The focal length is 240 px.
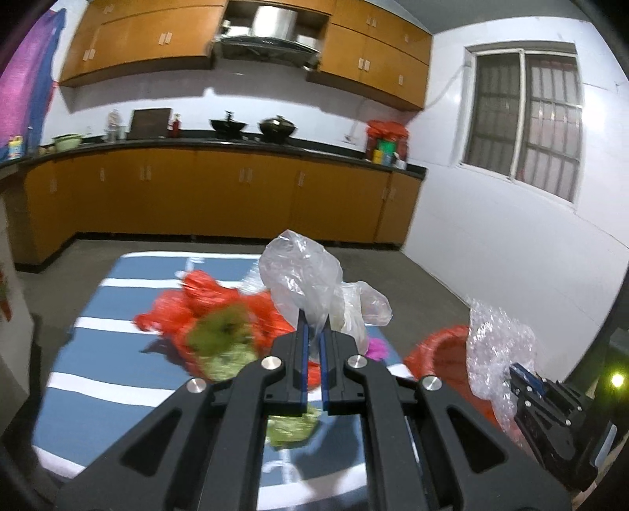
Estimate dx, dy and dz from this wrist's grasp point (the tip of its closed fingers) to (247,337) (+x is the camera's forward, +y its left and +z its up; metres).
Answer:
(0.153, 0.082, -0.066)

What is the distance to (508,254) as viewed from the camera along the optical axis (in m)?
1.230

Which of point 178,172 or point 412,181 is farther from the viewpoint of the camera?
point 412,181

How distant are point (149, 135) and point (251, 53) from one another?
114.9 cm

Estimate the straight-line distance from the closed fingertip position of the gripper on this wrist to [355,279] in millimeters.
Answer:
1579

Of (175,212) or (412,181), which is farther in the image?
(412,181)

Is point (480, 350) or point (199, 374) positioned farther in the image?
point (199, 374)

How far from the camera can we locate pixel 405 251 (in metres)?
2.304

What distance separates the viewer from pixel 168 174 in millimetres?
1423

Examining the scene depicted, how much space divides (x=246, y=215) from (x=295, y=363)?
176.8 centimetres

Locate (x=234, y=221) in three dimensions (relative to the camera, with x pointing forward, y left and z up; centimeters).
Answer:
(173.8, 59.5, 26.5)

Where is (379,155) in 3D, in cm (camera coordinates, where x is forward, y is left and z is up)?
(215.6, -65.1, 98.7)

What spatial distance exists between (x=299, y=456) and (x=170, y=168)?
1782mm

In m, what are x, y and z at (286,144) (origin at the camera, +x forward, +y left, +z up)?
(2.045, 0.243, 1.028)

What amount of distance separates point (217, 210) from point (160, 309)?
1535mm

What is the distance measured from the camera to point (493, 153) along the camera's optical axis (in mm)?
1463

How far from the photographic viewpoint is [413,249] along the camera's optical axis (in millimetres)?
2194

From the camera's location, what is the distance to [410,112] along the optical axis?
2.108 meters

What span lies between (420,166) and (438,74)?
1.028m

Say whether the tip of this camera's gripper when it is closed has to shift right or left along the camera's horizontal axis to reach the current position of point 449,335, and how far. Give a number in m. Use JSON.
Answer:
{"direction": "right", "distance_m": 0.287}

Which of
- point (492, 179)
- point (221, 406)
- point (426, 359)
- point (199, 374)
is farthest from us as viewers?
point (492, 179)

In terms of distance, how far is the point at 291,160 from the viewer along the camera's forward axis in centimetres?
166.0

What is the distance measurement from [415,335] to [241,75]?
8.081ft

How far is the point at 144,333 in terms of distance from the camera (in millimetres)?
300

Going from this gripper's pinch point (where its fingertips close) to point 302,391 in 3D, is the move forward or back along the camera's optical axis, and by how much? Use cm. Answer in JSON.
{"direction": "back", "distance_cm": 5.9}

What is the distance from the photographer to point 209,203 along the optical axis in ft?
5.307

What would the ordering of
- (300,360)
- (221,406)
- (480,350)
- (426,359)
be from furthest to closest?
(426,359), (480,350), (300,360), (221,406)
